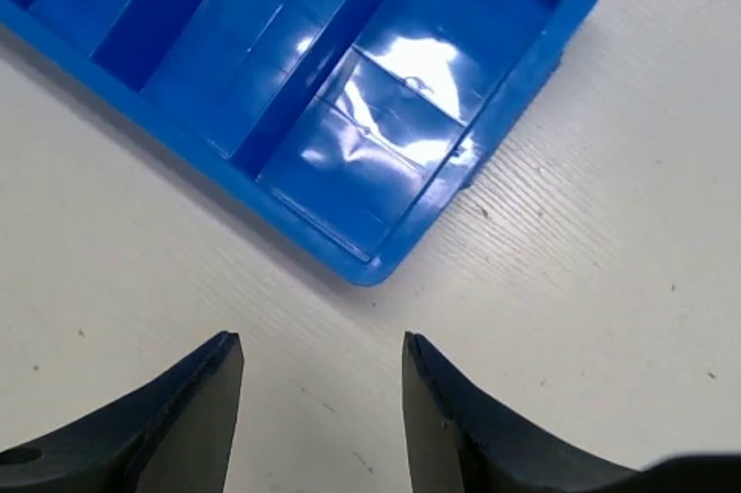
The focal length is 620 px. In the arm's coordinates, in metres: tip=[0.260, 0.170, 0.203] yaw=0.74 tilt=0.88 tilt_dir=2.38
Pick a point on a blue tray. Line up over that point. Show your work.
Blue tray: pixel (336, 51)
Going straight down, the gripper lands at: (360, 307)
Error right in the picture ≈ -0.013 m
Error up in the picture ≈ 0.137 m
Picture right, in the arm's axes = (cos(yaw), sin(yaw)) = (cos(0.74), sin(0.74)) = (0.738, 0.674)
Picture up, in the arm's axes = (-sin(yaw), cos(yaw)) = (-0.674, 0.738)
Move = error right * picture right + error up * picture up = -0.013 * (0.738, 0.674) + 0.137 * (-0.674, 0.738) = (-0.102, 0.092) m
New position = tip + move = (0.260, 0.170) + (-0.102, 0.092) = (0.158, 0.262) m
Length of the move = sqrt((-0.102)^2 + 0.092^2) = 0.137 m
Lined up already (within 0.02 m)? 0.137 >= 0.02, so no
